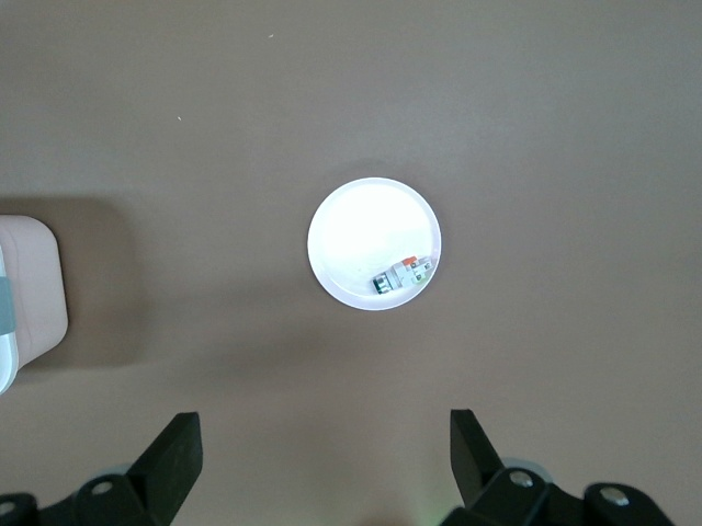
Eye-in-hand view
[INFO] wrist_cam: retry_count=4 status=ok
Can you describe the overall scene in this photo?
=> A round white dish sits on a plain grey-brown surface with a small, mostly white item with an orange part inside it. Part of a pale, rounded container shows at the left edge. Two black gripper jaws reach in from the bottom.
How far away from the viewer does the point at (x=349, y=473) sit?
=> 66.0cm
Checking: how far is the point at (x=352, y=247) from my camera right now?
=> 60.2cm
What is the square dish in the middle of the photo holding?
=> The dish is round; it holds a small connector-like item.
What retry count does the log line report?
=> The log line reports a retry count of 4.
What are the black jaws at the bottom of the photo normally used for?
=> They are normally used to grip and pick up objects.
